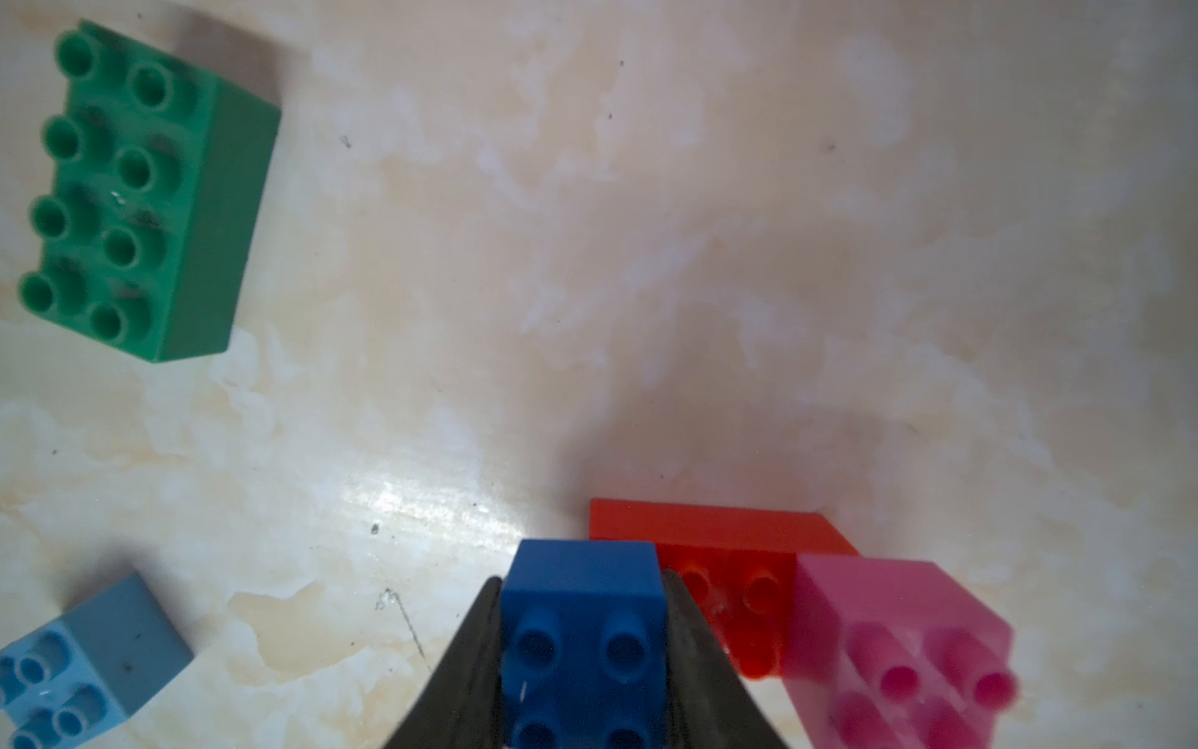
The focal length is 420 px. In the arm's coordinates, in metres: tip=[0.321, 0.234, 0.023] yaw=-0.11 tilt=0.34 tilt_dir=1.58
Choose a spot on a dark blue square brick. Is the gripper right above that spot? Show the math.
Dark blue square brick: pixel (584, 597)
Spot straight below the gripper: (588, 602)
Error right in the picture: about 0.000 m
Error up in the picture: about 0.015 m
Picture right, in the arm's axes = (cos(yaw), sin(yaw)) = (cos(-0.11), sin(-0.11)) = (0.994, -0.110)
Picture up, in the arm's axes = (-sin(yaw), cos(yaw)) = (0.110, 0.994)
Move = error right * picture right + error up * picture up = 0.000 * (0.994, -0.110) + 0.015 * (0.110, 0.994) = (0.002, 0.015) m
Target = tip + move = (0.321, 0.234) + (0.002, 0.015) = (0.323, 0.249) m
Distance to move = sqrt(0.002^2 + 0.015^2) = 0.015 m
Lined up (within 0.02 m)? 0.015 < 0.02, so yes
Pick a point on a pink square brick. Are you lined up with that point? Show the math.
Pink square brick: pixel (896, 675)
Spot straight below the gripper: (588, 602)
Error right in the picture: about 0.054 m
Error up in the picture: about 0.004 m
Picture right, in the arm's axes = (cos(yaw), sin(yaw)) = (cos(-0.11), sin(-0.11)) = (0.994, -0.110)
Picture up, in the arm's axes = (-sin(yaw), cos(yaw)) = (0.110, 0.994)
Move = error right * picture right + error up * picture up = 0.054 * (0.994, -0.110) + 0.004 * (0.110, 0.994) = (0.054, -0.002) m
Target = tip + move = (0.321, 0.234) + (0.054, -0.002) = (0.375, 0.232) m
Distance to move = sqrt(0.054^2 + (-0.002)^2) = 0.054 m
Lined up (within 0.02 m)? 0.054 >= 0.02, so no
